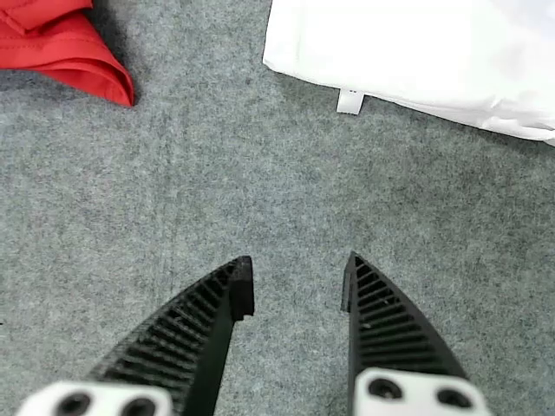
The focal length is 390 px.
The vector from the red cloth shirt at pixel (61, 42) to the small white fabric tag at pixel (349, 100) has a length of 7 inches.
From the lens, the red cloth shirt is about 9 inches away.
